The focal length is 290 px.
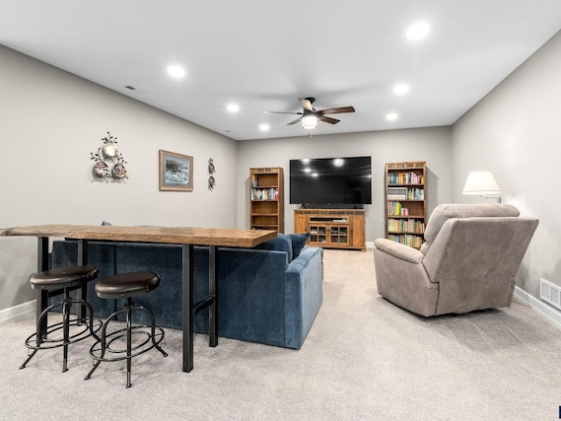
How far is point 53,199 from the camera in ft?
10.2

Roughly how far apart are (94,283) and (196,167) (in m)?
3.32

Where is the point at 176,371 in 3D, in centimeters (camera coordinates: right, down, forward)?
(-64, 99, 180)

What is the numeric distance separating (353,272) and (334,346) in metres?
2.23

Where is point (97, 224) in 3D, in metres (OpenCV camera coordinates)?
(-2.28, 0.17, 3.65)

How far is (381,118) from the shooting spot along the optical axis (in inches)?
204

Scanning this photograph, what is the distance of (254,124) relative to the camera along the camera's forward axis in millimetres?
5615

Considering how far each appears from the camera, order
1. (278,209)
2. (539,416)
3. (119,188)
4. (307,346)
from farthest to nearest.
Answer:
1. (278,209)
2. (119,188)
3. (307,346)
4. (539,416)

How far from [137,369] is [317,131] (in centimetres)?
539

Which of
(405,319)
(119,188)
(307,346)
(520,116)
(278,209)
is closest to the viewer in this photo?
(307,346)

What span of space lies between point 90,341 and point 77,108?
2.62 meters

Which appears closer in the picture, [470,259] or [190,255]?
[190,255]

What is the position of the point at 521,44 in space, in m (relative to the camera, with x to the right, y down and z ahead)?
(2.27, -1.56, 2.67)

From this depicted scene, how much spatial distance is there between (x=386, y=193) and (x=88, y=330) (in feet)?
17.5

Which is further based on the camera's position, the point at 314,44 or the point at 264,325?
the point at 314,44

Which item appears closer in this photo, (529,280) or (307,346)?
(307,346)

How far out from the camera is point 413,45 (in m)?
2.71

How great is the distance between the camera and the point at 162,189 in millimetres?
4665

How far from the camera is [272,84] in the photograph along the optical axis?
3.64 metres

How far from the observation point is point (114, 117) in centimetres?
387

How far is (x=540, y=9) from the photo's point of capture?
2178 millimetres

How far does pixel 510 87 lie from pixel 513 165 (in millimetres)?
912

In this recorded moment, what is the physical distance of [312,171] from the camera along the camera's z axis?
21.1 feet
